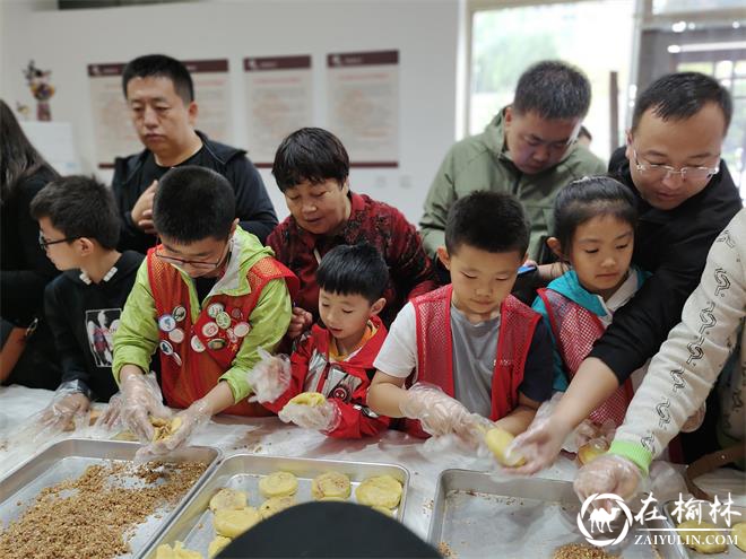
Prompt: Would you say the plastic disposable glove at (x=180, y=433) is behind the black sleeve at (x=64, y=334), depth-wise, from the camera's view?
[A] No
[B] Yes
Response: [A] No

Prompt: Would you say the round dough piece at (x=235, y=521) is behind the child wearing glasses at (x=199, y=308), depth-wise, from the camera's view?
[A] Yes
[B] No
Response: [B] No

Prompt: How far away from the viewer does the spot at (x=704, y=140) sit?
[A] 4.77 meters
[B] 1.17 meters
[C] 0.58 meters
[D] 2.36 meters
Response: [B] 1.17 meters

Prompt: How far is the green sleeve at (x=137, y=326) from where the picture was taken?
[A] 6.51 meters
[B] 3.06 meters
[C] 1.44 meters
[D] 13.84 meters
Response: [C] 1.44 meters

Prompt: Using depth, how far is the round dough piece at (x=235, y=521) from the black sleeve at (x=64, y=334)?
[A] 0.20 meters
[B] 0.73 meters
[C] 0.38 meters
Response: [B] 0.73 meters

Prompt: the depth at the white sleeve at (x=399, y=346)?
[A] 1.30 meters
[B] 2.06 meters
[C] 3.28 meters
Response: [A] 1.30 meters

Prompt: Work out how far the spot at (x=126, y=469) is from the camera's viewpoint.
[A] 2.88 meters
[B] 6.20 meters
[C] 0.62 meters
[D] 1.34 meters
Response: [D] 1.34 meters

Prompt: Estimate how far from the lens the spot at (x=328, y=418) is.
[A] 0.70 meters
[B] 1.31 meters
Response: [B] 1.31 meters

